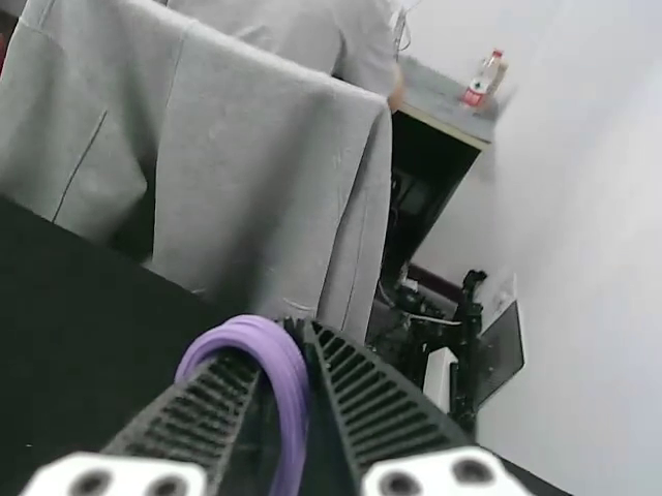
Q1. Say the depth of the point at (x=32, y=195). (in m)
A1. 0.720

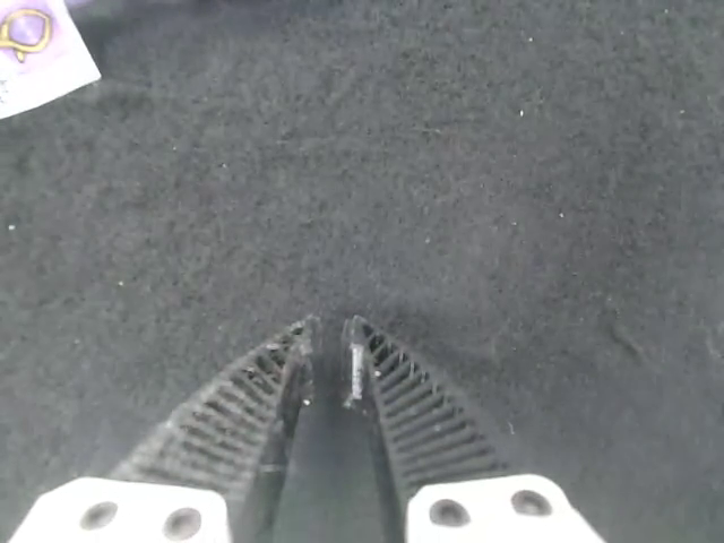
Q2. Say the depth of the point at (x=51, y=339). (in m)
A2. 0.145

